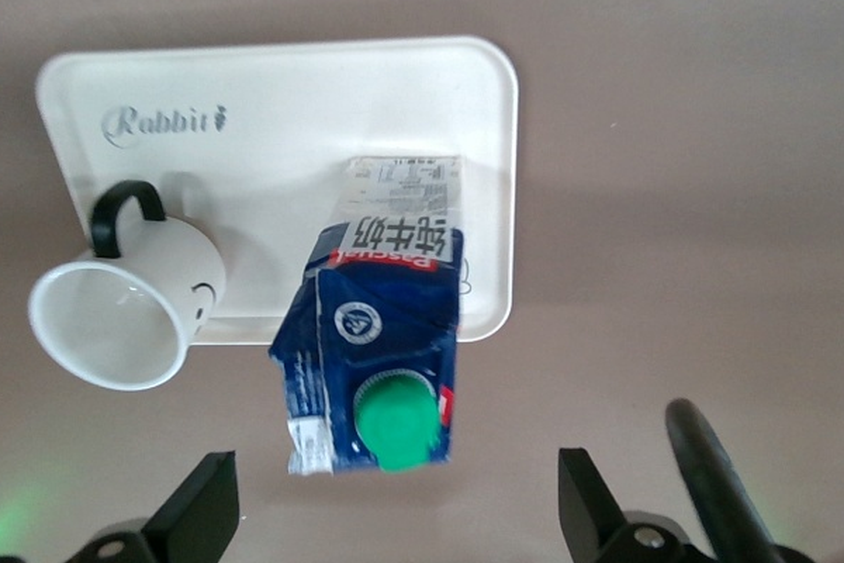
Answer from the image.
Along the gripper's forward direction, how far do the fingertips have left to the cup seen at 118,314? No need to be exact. 8 in
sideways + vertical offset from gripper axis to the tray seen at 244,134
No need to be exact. left: 4 in, then up: 5 in
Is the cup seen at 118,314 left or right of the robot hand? left
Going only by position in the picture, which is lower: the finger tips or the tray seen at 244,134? the finger tips
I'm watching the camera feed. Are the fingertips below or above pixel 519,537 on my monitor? above
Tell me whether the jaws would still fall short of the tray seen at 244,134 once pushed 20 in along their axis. no
